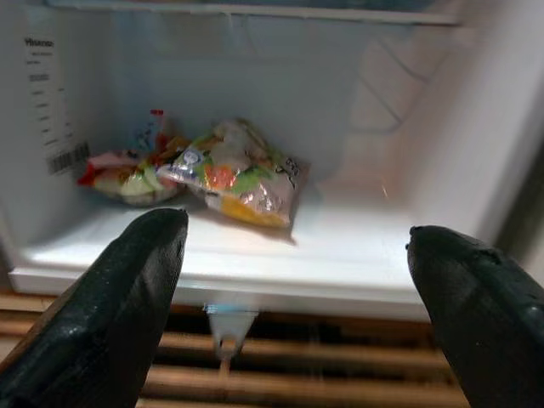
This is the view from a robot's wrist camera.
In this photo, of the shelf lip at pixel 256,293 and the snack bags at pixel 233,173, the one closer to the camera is the shelf lip.
